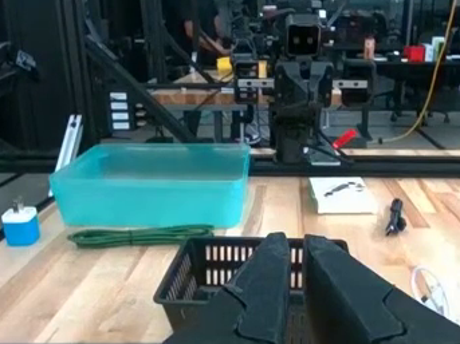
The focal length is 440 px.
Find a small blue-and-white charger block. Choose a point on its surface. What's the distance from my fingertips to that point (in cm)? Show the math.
Where the fingertips would meet: pixel (304, 255), depth ≈ 10.9 cm
Small blue-and-white charger block: pixel (20, 229), depth ≈ 51.6 cm
Ahead = object depth - fingertip depth = 51.6 - 10.9 = 40.7 cm
Right of the fingertips ≈ -29.8 cm
Down from the fingertips ≈ 3.9 cm
Total distance = √(ahead² + right² + down²) = √(40.7² + (-29.8)² + 3.9²) = 50.6 cm
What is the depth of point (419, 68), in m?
3.477
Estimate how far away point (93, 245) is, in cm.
51.4
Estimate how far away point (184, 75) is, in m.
2.169
